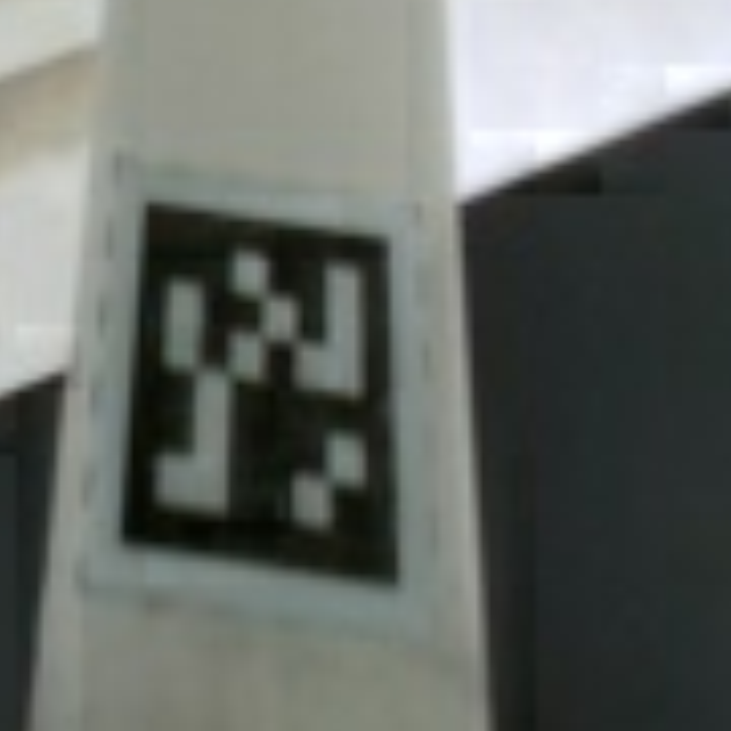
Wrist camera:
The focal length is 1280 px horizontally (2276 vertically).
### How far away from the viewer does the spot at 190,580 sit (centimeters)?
8.2 cm

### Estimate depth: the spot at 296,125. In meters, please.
0.096 m

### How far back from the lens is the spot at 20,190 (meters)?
0.181 m

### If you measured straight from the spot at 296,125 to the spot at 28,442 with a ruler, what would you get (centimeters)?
15.2 cm

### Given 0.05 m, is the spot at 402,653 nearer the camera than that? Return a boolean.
false

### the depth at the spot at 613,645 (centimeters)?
26.4 cm

